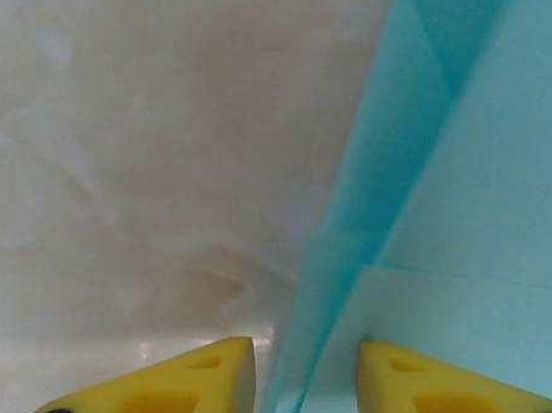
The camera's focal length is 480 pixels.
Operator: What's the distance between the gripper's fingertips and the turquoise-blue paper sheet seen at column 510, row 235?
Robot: Approximately 5.2 cm.
